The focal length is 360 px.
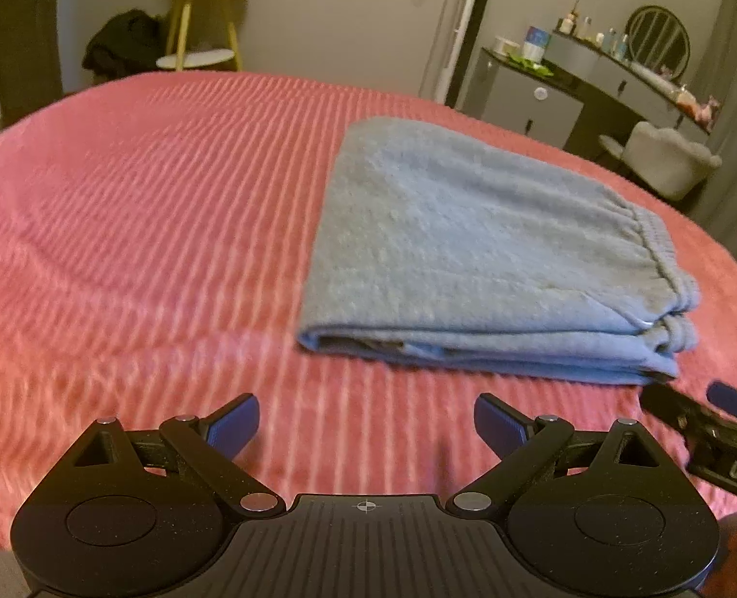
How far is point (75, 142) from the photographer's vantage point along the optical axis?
0.339 metres

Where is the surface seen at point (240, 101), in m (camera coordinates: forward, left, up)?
(0.438, 0.180, 0.283)

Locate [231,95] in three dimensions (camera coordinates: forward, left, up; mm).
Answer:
(449, 203, 304)

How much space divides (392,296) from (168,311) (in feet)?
0.530

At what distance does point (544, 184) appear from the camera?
0.334 metres

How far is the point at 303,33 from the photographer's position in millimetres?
1619

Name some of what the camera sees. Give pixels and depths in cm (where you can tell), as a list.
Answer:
- pale upholstered chair [669,160]
- grey-blue knit pants [485,252]: 27.5 cm
- pink ribbed bedspread [146,223]: 28.1 cm

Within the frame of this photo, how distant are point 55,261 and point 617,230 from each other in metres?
0.559

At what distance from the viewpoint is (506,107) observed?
138.4 centimetres

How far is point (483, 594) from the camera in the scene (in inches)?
1.55

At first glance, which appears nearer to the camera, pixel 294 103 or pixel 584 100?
pixel 294 103

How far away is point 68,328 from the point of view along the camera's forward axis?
20.2cm

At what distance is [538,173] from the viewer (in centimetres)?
33.6

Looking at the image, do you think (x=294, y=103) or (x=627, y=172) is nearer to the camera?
(x=294, y=103)

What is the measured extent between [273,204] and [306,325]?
15.1cm

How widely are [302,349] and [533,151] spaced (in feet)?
1.696

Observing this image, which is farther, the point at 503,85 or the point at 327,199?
the point at 503,85

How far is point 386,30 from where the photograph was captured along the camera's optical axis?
5.183ft
